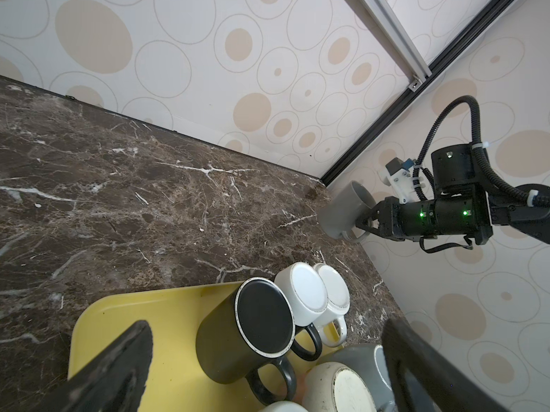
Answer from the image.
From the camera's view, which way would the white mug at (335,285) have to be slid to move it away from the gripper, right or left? right
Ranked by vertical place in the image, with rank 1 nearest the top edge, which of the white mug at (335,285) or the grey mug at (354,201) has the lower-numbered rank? the grey mug
